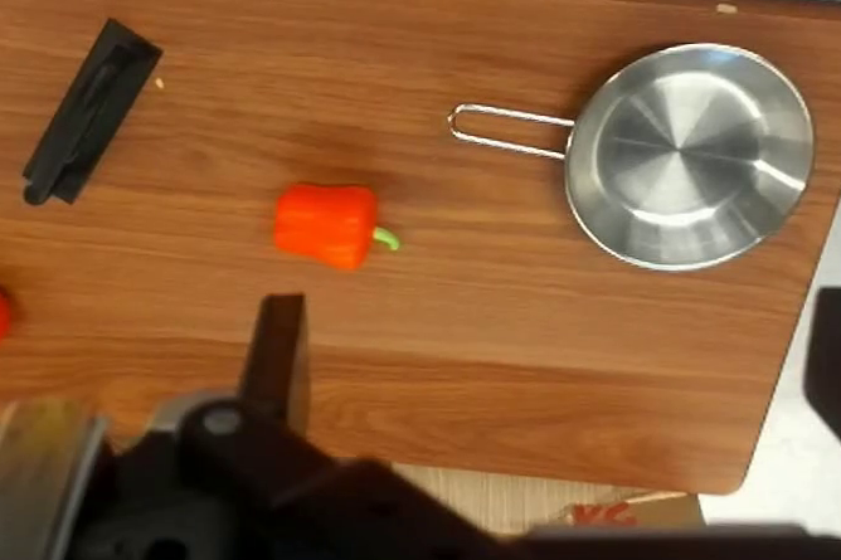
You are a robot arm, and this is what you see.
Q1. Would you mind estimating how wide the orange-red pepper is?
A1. About 6.3 cm across.

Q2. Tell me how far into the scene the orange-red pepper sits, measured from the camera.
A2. It's 52.8 cm away.

